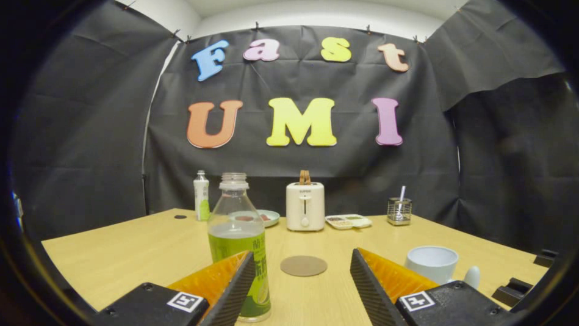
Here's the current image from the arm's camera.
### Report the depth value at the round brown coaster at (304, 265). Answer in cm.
Looks like 33 cm.

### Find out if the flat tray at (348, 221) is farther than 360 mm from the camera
yes

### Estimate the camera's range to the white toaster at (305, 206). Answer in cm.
Maybe 60 cm.

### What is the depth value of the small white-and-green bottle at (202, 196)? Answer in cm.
I'd estimate 69 cm.

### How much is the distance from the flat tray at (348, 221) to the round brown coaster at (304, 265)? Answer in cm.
Around 35 cm, point to point.

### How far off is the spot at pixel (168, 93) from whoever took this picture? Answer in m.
Around 0.95 m.

